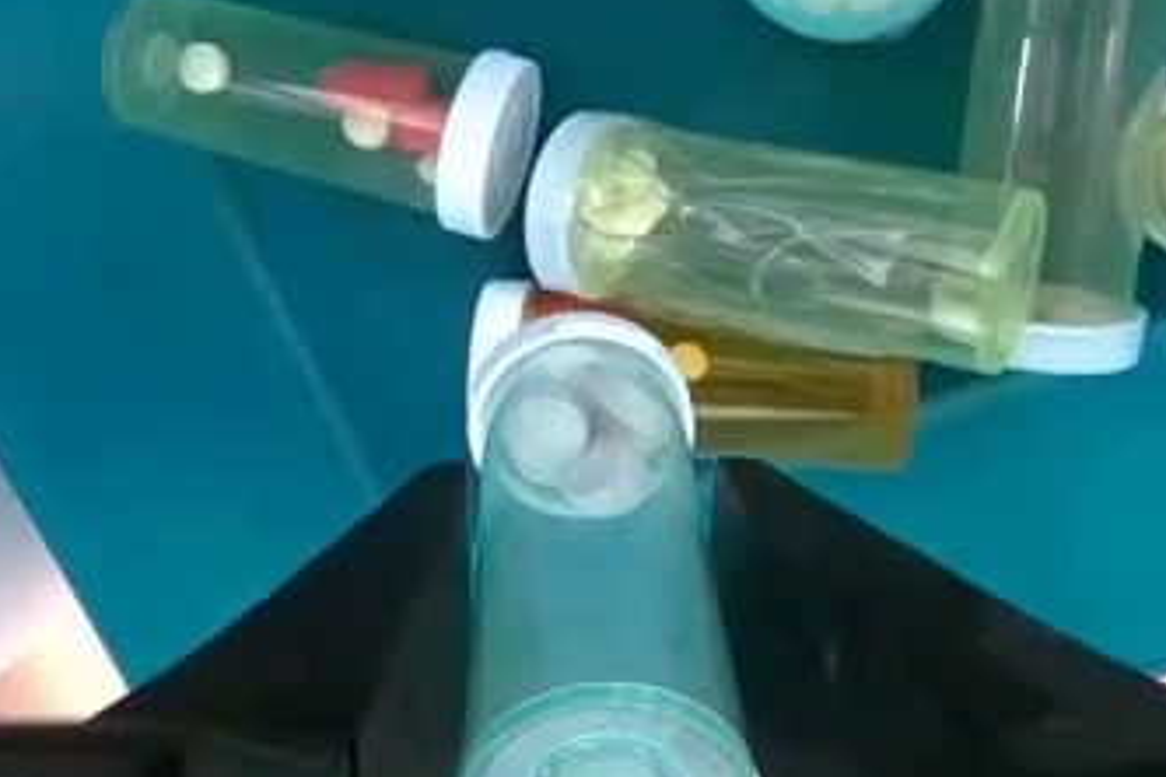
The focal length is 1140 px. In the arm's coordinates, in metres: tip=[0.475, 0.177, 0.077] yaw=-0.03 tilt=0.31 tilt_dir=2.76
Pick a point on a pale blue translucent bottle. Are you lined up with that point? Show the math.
Pale blue translucent bottle: at (607, 761)
Where the gripper would land: (607, 513)
Gap right in the picture ≈ 0.006 m
Gap up in the picture ≈ -0.006 m
Picture right, in the arm's axes = (cos(yaw), sin(yaw)) = (cos(-0.03), sin(-0.03)) = (1.000, -0.030)
Picture up, in the arm's axes = (-sin(yaw), cos(yaw)) = (0.030, 1.000)
Move = gap right × picture right + gap up × picture up = 0.006 × (1.000, -0.030) + (-0.006) × (0.030, 1.000) = (0.006, -0.006) m
Goal = tip + move = (0.475, 0.177) + (0.006, -0.006) = (0.481, 0.171) m
Length of the move = √(0.006² + (-0.006)²) = 0.008 m
Lined up (within 0.02 m)? 0.008 < 0.02, so yes
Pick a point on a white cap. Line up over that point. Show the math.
White cap: at (488, 134)
Where the gripper would land: (607, 513)
Gap right in the picture ≈ -0.026 m
Gap up in the picture ≈ 0.031 m
Picture right, in the arm's axes = (cos(yaw), sin(yaw)) = (cos(-0.03), sin(-0.03)) = (1.000, -0.030)
Picture up, in the arm's axes = (-sin(yaw), cos(yaw)) = (0.030, 1.000)
Move = gap right × picture right + gap up × picture up = -0.026 × (1.000, -0.030) + 0.031 × (0.030, 1.000) = (-0.025, 0.032) m
Goal = tip + move = (0.475, 0.177) + (-0.025, 0.032) = (0.450, 0.209) m
Length of the move = √((-0.025)² + 0.032²) = 0.041 m
Lined up already (within 0.02 m)? 0.041 ≥ 0.02, so no
